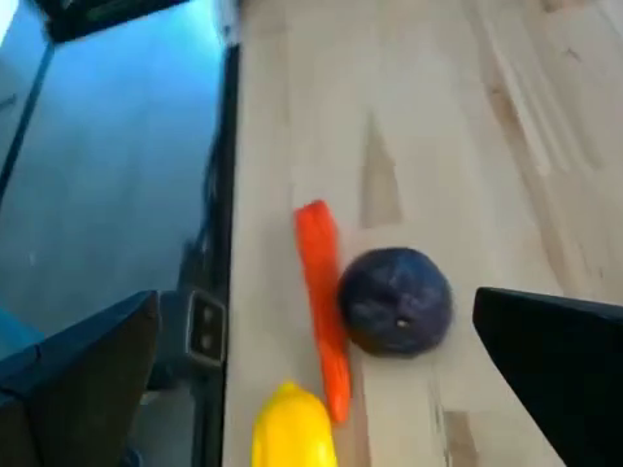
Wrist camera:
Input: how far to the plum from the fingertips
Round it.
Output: Right now, the plum is 13 centimeters from the gripper tips.
